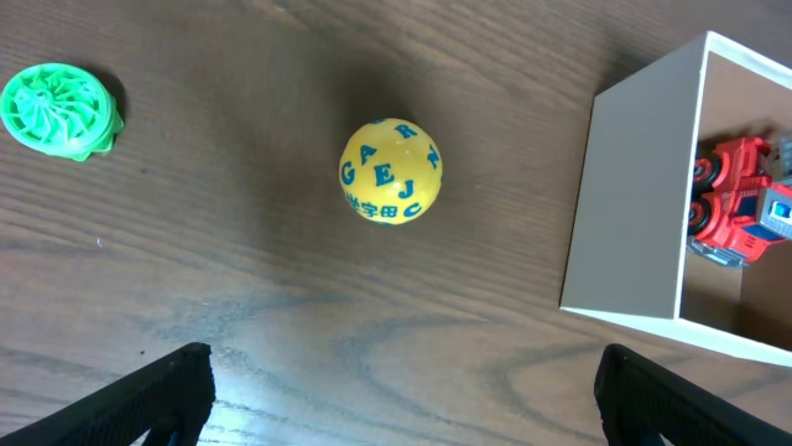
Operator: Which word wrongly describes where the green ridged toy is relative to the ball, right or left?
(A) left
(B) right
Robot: (B) right
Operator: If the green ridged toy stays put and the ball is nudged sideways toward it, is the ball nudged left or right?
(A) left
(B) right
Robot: (A) left
